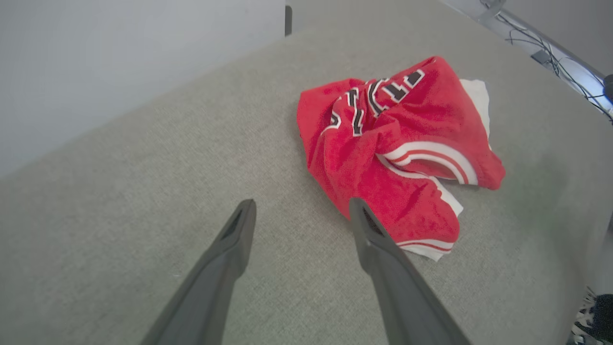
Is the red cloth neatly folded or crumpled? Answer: The red cloth is lying crumpled in a loose heap.
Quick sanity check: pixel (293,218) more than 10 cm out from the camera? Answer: Yes
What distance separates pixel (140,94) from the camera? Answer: Pixel (140,94) sits about 39.3 cm away.
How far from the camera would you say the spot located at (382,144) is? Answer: Roughly 18.6 cm.
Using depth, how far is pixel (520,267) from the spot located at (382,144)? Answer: The distance is about 20.3 cm.
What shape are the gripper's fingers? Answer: Long and narrow, with blunt tips
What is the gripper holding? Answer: Nothing
